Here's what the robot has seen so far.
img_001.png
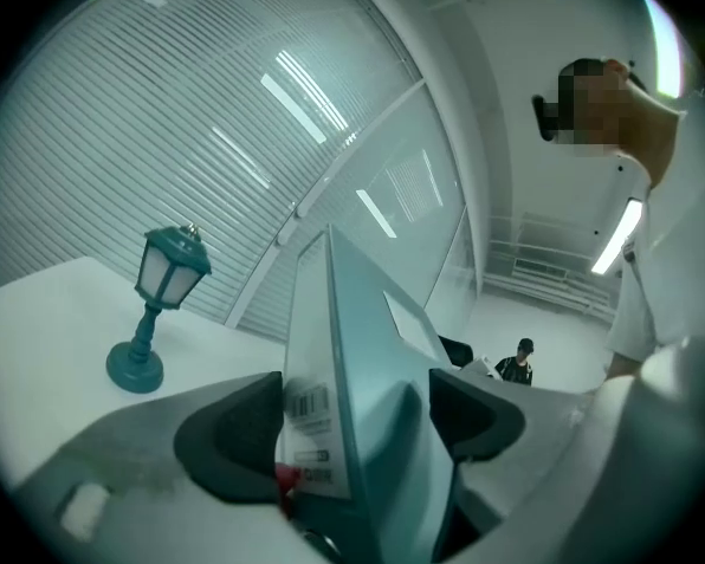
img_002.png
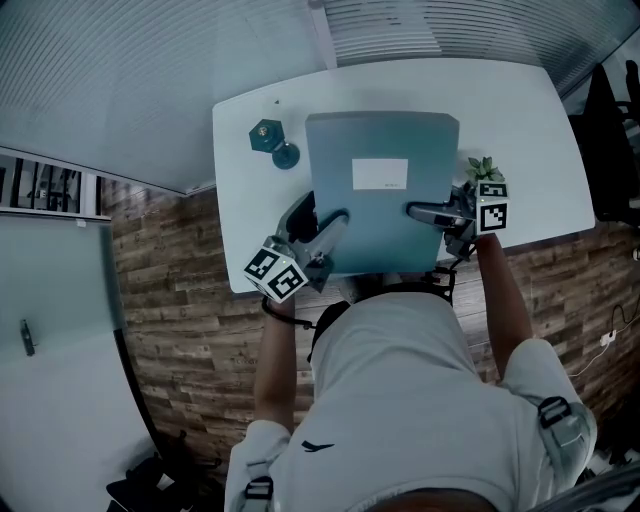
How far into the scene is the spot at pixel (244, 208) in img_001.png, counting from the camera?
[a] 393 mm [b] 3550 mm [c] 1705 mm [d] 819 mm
[a] 393 mm

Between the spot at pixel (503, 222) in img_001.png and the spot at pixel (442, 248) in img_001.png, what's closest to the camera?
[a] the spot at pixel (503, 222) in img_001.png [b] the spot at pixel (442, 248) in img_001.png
[b] the spot at pixel (442, 248) in img_001.png

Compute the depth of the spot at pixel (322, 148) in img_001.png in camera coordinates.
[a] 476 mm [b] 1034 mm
[a] 476 mm

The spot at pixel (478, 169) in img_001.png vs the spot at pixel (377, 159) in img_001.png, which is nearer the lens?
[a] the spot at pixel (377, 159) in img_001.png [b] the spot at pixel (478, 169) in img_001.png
[a] the spot at pixel (377, 159) in img_001.png

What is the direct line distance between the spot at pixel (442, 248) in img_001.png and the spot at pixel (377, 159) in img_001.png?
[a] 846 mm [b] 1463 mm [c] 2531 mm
[a] 846 mm

